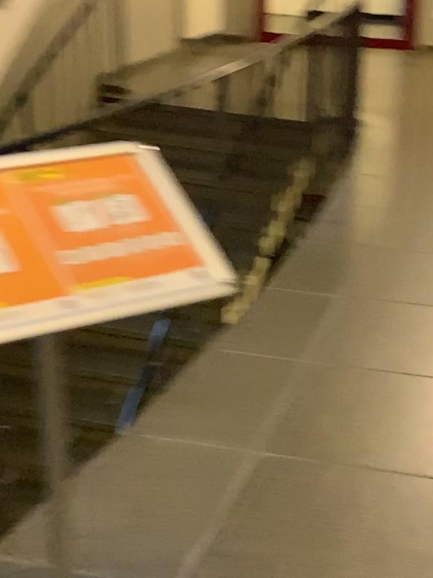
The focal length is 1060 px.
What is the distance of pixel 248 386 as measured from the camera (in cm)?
334

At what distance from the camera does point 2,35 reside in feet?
12.1

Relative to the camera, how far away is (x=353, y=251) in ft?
15.2

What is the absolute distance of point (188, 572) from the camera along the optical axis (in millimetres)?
2407

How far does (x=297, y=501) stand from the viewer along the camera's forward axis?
2.70 metres

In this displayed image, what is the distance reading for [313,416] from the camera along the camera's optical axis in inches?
124

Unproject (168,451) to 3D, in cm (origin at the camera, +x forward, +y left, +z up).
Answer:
(293, 14, -45)

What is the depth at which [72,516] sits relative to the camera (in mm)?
2615

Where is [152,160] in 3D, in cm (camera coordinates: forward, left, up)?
(163, 10, 19)

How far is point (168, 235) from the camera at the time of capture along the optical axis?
1.54m

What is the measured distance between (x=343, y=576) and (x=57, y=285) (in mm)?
1282

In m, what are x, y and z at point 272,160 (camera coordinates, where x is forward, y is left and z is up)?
(4.70, -0.25, 0.56)

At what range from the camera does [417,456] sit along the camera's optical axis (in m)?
2.92
